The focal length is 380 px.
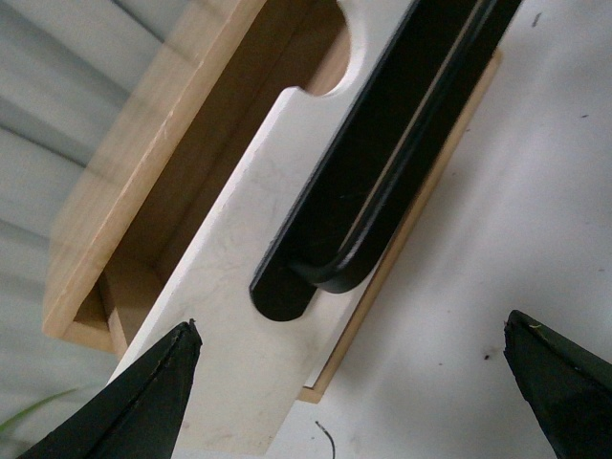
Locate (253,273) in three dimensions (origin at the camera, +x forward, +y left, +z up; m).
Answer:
(0.142, 0.019, -0.014)

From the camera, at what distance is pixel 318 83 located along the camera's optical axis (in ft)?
0.935

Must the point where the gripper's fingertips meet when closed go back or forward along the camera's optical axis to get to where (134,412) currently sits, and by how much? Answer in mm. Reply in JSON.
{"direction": "back", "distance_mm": 31}

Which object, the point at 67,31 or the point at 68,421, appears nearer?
the point at 68,421

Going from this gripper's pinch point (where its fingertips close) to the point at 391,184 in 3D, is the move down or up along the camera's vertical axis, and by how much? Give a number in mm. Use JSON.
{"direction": "up", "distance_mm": 39}

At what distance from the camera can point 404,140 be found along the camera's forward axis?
0.442 ft

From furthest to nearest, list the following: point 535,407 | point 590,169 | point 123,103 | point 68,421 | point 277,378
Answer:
point 123,103 → point 590,169 → point 277,378 → point 535,407 → point 68,421

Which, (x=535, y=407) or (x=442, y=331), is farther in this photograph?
(x=442, y=331)

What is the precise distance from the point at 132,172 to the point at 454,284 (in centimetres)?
21.7

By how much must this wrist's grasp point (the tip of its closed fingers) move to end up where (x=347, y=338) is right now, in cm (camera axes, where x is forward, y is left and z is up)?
(20.0, -2.4, -6.0)

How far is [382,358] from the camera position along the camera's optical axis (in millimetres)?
281

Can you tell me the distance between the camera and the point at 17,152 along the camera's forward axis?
15.68 inches

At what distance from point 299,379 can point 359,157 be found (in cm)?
9.8

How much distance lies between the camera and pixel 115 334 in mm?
195

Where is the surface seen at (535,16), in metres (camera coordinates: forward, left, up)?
(0.331, -0.202, 0.191)

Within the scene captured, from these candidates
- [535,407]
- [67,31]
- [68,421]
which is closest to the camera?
[68,421]

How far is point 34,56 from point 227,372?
422 mm

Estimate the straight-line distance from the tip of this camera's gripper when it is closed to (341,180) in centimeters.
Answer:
6.0

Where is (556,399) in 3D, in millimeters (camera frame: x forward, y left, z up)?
(83, -55, -36)

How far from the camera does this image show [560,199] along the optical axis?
243mm

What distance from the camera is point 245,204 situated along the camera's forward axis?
133 millimetres

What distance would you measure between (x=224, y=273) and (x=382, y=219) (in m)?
0.058

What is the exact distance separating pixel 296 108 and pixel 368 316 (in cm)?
21.3

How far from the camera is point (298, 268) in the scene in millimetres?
138

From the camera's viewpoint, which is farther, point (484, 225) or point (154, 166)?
point (484, 225)

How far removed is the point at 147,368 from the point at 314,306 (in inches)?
3.46

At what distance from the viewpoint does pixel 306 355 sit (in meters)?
0.166
